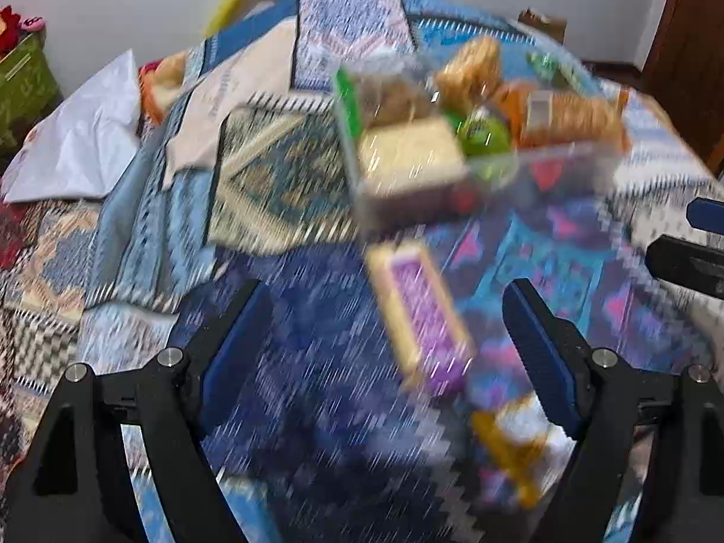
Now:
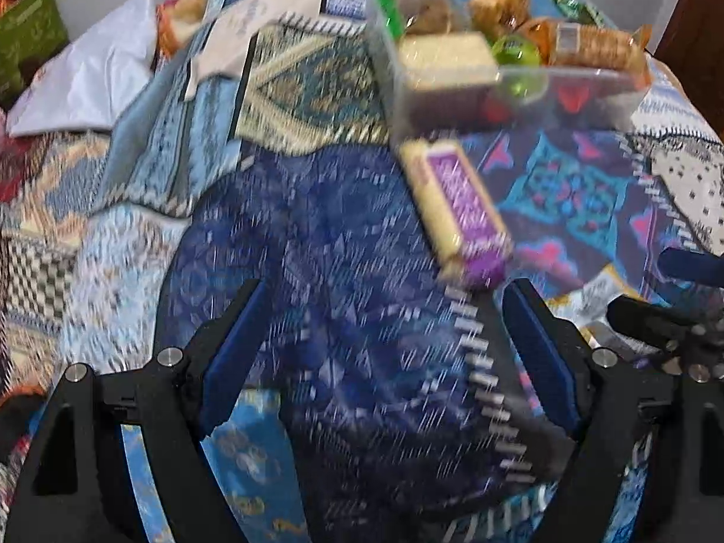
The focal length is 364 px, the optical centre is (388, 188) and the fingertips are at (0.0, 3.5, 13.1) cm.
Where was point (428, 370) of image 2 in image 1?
[392, 471]
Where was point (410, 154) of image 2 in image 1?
[375, 260]
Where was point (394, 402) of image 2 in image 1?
[362, 499]
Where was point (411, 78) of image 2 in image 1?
[371, 184]
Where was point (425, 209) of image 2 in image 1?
[389, 320]
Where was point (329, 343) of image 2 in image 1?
[303, 449]
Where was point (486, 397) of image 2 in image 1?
[445, 494]
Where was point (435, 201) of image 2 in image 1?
[397, 313]
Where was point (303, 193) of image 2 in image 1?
[276, 297]
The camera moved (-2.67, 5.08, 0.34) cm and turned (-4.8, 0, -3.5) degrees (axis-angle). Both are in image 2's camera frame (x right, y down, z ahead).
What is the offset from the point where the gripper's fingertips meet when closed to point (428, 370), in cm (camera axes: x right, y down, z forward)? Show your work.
Match in image 1: (392, 471)
Lens distortion: too large to triangulate
Depth ≈ 16.2 cm
Right of the camera ≈ 2.0 cm
Down from the camera ≈ 9.0 cm
Offset = (right, down, depth) - fingertips = (2.0, 9.0, 16.2) - (0.0, 3.5, 13.1) = (2.0, 5.5, 3.1) cm
Would closing now pinch that exact spot? no
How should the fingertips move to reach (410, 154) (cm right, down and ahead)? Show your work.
Match in image 1: (375, 260)
Lens distortion: small
Corrected for the turn = (375, 260) rotated by (4.8, 0, 3.5) degrees = (372, 228)
Parallax in y = 228 - 154 = 74 px
Pixels from centre = 228 - 188 = 40 px
Depth = (focal length * move down - pixels from centre * move ahead) / parallax = (364 * 5.08 - 40 * 0.34) / 74 = (1849.12 - 13.6) / 74 = 1835.52 / 74 = 24.8 cm
Right of the camera = (x - centre x) * depth / focal length = (410 - 388) * 24.8 / 364 = 1.5 cm
Down from the camera = (y - centre y) * depth / focal length = (154 - 188) * 24.8 / 364 = -2.3 cm
Offset = (right, down, depth) - fingertips = (1.5, -2.3, 24.8) - (0.0, 3.5, 13.1) = (1.5, -5.8, 11.7) cm
Would closing now pinch that exact spot? no
